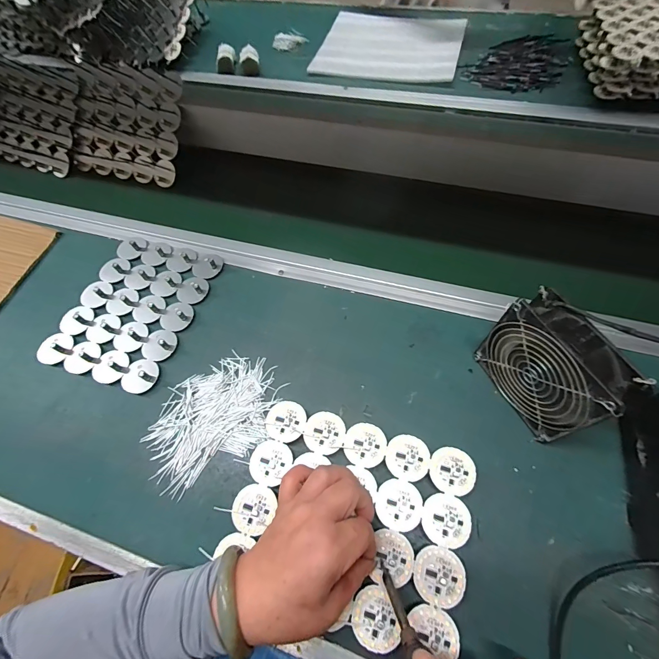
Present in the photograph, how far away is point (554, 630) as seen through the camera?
0.940 feet

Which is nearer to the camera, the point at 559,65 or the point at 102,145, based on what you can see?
the point at 102,145

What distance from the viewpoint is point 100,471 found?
38.1 centimetres

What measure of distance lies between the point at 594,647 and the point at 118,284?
0.667 metres

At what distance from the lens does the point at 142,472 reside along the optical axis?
0.376 m

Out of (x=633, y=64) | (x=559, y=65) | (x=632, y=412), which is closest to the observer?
(x=632, y=412)

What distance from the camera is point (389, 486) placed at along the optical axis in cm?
33.6

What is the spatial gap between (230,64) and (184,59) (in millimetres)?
131

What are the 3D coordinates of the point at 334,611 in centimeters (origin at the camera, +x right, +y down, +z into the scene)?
(0.4, 21.6, 25.9)

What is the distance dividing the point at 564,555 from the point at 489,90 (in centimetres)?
78.5

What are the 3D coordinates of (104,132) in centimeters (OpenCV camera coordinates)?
(-41.8, -36.6, 62.6)

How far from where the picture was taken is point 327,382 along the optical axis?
411 mm

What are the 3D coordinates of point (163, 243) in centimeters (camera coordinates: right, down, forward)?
(-26.2, -13.6, 53.4)

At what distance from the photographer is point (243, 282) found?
488 millimetres

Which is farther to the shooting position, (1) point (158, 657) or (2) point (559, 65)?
(2) point (559, 65)

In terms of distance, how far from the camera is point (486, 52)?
0.735m

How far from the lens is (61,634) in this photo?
25.6cm

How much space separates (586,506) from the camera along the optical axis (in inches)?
13.01

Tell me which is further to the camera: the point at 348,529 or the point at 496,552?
the point at 496,552

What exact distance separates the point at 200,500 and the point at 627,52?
0.923 m

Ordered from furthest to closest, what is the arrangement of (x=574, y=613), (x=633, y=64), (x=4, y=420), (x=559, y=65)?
(x=559, y=65), (x=633, y=64), (x=4, y=420), (x=574, y=613)

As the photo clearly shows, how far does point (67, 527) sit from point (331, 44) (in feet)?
3.376

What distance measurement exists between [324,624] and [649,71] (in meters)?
0.935
